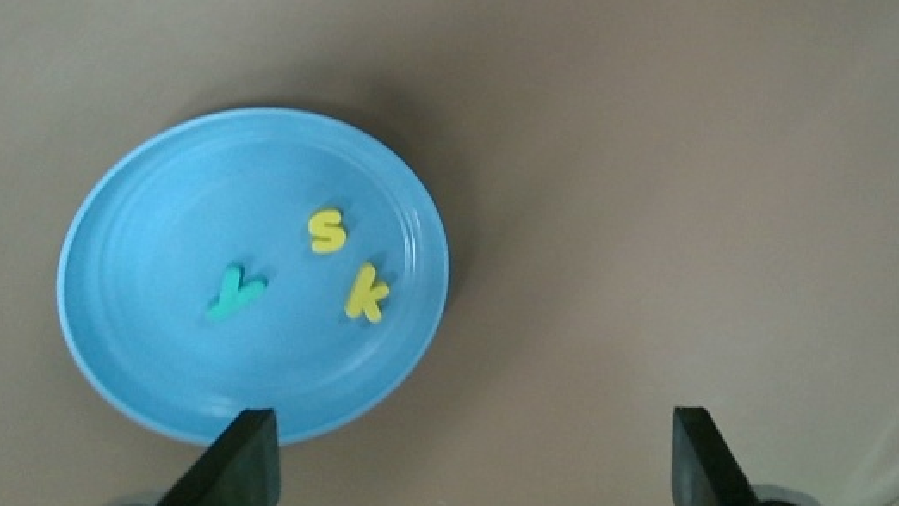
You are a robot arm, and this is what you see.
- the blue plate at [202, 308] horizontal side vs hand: left
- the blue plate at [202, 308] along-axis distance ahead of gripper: 21 centimeters
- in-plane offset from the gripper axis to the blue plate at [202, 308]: 17 centimeters to the left and 3 centimeters down
